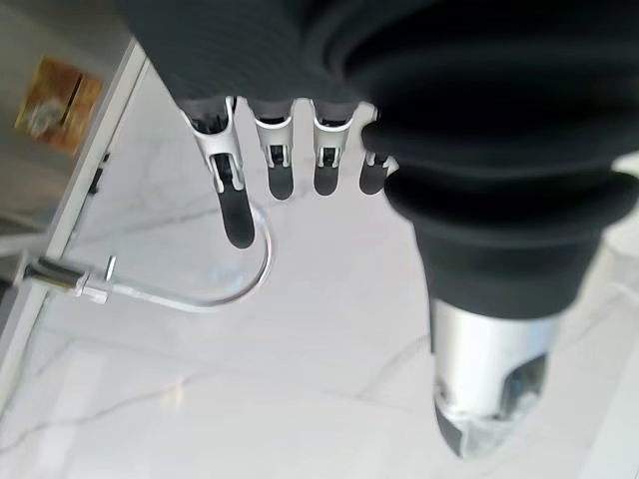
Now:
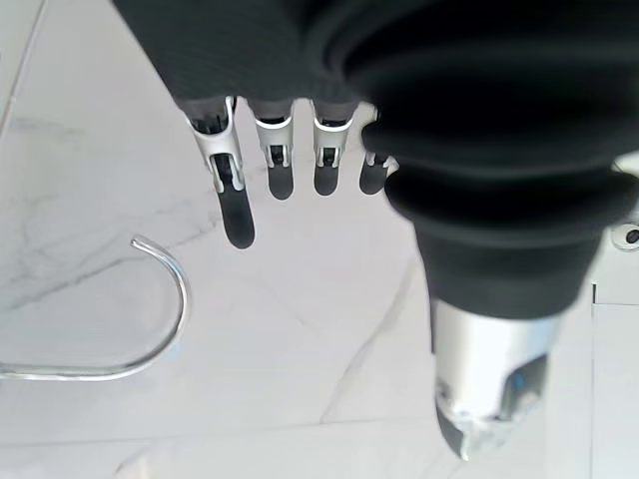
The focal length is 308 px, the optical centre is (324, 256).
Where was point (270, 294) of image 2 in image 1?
[340, 269]
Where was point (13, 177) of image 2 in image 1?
[145, 115]
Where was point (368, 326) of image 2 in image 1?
[426, 322]
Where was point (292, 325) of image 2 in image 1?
[353, 303]
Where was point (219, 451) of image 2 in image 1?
[266, 396]
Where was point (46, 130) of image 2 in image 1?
hidden
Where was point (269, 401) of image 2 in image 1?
[317, 366]
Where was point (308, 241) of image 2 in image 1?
[387, 225]
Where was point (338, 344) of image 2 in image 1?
[392, 332]
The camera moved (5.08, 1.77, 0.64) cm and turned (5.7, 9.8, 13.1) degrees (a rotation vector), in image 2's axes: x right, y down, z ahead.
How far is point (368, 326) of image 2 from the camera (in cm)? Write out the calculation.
Same point in image 1: (426, 322)
Lens distortion: small
Without the rotation = (426, 322) rotated by (-5.7, -9.8, -13.1) degrees = (387, 332)
Shift in x = 387 - 368 = 19 px
Pixels from centre = 387 - 324 = 63 px
Depth = (focal length × move right - pixels from centre × move ahead) / shift = (308 × 5.08 - 63 × 0.64) / 19 = (1564.64 - 40.32) / 19 = 1524.32 / 19 = 80.2 cm
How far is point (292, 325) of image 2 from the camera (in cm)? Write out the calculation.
Same point in image 1: (353, 303)
Lens distortion: small
Without the rotation = (353, 303) rotated by (-5.7, -9.8, -13.1) degrees = (314, 333)
Shift in x = 314 - 292 = 22 px
Pixels from centre = 314 - 324 = -10 px
Depth = (focal length × move right - pixels from centre × move ahead) / shift = (308 × 5.08 - (-10) × 0.64) / 22 = (1564.64 - (-6.4)) / 22 = 1571.04 / 22 = 71.4 cm
